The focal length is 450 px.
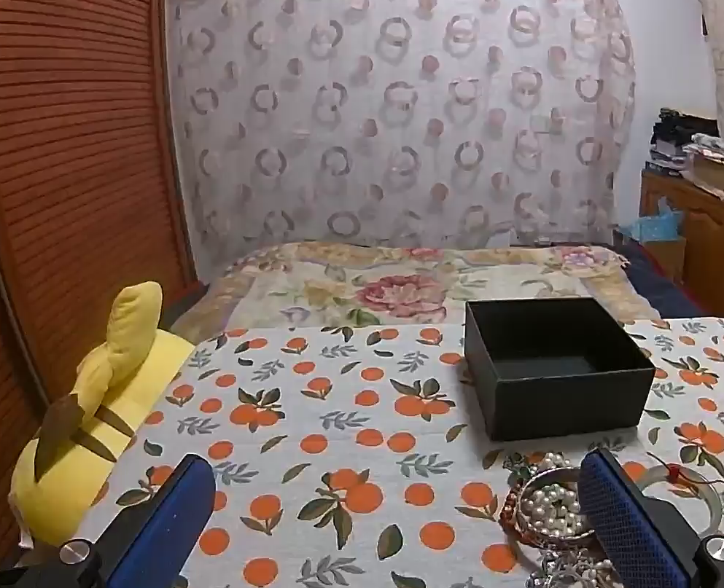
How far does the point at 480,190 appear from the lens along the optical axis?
216.2cm

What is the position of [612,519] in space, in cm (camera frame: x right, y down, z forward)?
(5.6, 5.0, 8.0)

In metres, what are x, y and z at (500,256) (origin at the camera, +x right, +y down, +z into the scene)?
(0.471, -0.132, 1.483)

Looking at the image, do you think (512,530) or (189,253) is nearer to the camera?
(512,530)

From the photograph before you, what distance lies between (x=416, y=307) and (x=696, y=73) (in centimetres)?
217.8

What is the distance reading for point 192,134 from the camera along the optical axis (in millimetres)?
2119

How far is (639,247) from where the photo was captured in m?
1.506

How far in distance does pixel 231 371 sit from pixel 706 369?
486mm

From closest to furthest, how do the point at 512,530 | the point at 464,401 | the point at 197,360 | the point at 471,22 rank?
the point at 512,530 → the point at 464,401 → the point at 197,360 → the point at 471,22

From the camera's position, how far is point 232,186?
7.299 feet

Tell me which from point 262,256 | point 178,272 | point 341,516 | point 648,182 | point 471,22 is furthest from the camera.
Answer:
point 648,182

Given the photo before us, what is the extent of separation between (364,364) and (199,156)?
209.7 centimetres

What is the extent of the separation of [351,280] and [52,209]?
89.9 centimetres

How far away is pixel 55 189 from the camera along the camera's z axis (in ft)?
2.413

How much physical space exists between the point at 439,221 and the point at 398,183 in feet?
0.931

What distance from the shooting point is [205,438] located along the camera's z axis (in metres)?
0.337

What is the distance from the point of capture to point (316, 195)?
2.221 m

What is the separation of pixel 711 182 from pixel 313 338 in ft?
6.366

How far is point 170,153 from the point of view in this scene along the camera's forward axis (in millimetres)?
1225

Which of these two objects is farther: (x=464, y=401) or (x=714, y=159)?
(x=714, y=159)

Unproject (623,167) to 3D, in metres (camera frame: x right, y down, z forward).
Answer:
(1.385, -0.713, 2.050)

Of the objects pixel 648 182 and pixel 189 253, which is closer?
pixel 189 253

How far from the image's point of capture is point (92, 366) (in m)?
0.492
